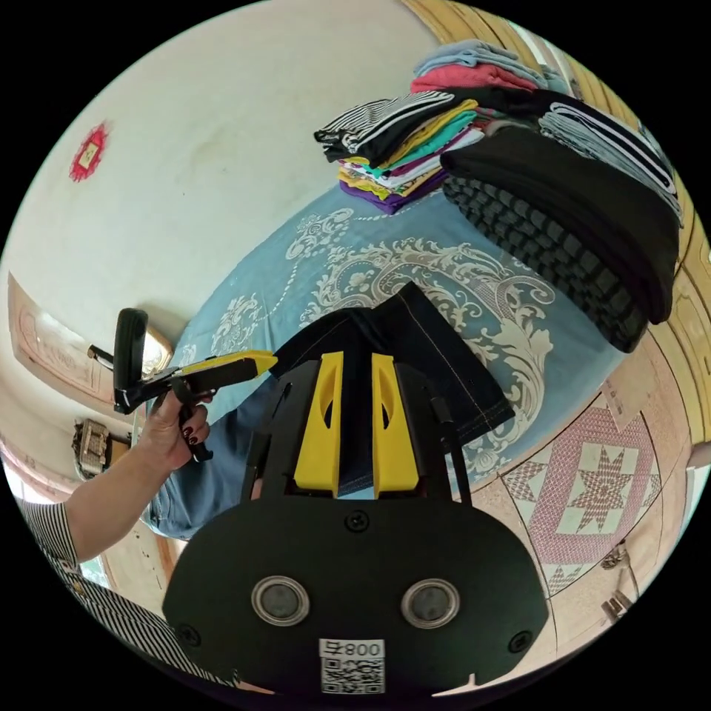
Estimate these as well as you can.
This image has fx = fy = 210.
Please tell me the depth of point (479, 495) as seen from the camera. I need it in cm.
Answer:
about 55.0 cm
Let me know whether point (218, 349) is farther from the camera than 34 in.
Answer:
no
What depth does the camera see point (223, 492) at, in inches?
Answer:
about 12.5 in
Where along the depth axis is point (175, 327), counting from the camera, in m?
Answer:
about 0.881 m
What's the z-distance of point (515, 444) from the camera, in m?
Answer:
about 0.180 m
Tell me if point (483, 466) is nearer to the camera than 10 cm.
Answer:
no
